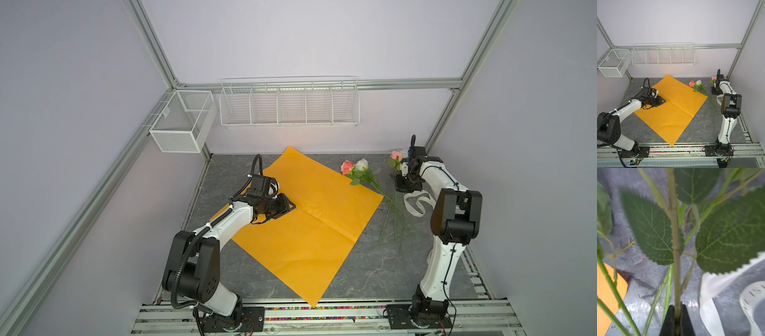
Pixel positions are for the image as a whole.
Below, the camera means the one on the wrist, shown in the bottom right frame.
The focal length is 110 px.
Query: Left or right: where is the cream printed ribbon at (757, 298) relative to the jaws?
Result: Confirmed: right.
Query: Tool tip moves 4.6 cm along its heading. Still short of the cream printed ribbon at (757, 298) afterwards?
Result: No
